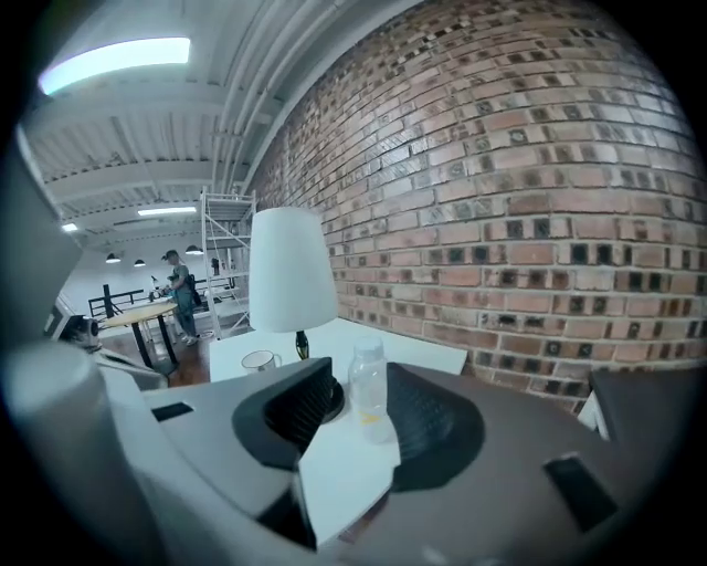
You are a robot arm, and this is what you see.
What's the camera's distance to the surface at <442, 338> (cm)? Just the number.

48.5

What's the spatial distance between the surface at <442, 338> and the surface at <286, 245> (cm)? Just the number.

52.1

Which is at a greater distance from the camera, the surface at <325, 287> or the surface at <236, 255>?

surface at <236, 255>

